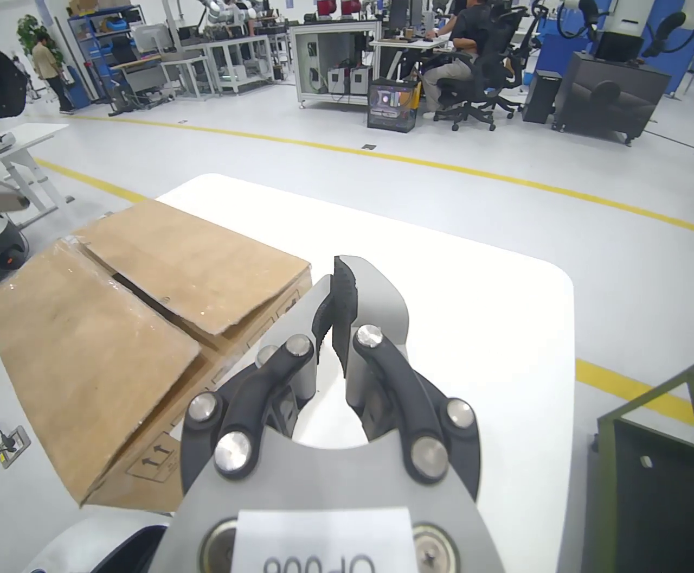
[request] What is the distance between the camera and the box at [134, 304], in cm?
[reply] 24.7 cm
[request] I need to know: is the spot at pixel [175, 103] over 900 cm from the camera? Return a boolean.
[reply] False
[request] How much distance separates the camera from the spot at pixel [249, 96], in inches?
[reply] 162.3 in
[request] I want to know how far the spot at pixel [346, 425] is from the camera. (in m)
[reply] 0.313 m
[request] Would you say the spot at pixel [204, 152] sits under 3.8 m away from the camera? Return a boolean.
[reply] True
